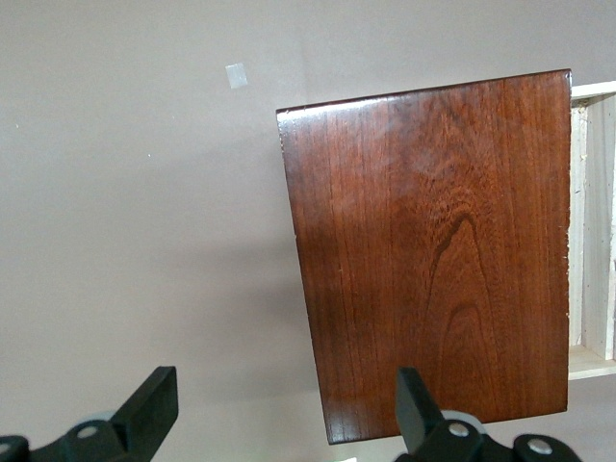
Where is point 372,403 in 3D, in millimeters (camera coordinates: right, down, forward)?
(64, 174, 383)

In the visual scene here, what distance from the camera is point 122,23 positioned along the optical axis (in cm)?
49.0

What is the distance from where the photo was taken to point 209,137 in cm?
52.4

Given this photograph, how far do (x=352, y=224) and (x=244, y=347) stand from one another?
1.143 feet

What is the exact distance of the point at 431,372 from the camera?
37.6cm

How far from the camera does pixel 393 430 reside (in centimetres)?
39.1

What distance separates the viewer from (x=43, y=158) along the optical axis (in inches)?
20.72

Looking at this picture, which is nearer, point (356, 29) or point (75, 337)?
point (356, 29)

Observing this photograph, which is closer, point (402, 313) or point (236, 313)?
point (402, 313)

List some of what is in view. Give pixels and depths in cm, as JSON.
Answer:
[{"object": "drawer tray", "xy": [591, 221], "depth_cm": 42.5}]

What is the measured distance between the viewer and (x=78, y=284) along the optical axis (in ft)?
1.863

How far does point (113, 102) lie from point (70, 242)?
0.709ft

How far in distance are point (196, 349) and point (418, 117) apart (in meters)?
0.481

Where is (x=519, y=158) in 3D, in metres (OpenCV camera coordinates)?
(0.186, -0.069, 0.331)

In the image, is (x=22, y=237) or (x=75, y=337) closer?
(x=22, y=237)

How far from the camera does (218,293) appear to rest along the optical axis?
1.885 ft

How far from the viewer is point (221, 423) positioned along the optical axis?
62.5 centimetres

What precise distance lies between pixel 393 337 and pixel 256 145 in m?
0.320
